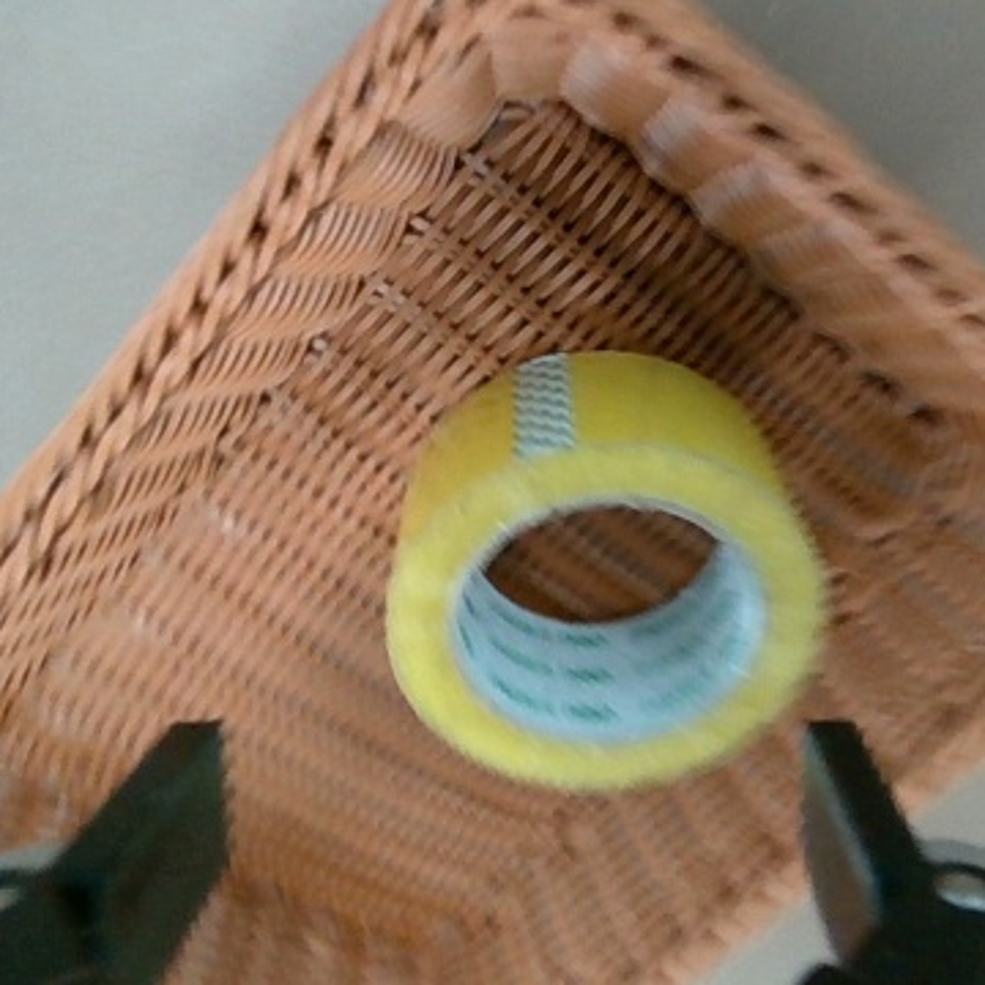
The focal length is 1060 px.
**left or right of the jaws: the tape at (608,575)
1: left
2: right**
2

**From the tips of the fingers, how far forward along the approach axis is the brown wicker basket at (250,474)?
1: 13.7 cm
2: 22.9 cm**
1

**Operator question: is the brown wicker basket at (250,474) to the gripper's left in this view?
1: No
2: Yes**
2

**What forward distance along the tool axis separates the fingertips from the tape at (608,575)?
1: 7.2 cm
2: 10.8 cm
3: 16.3 cm**
3

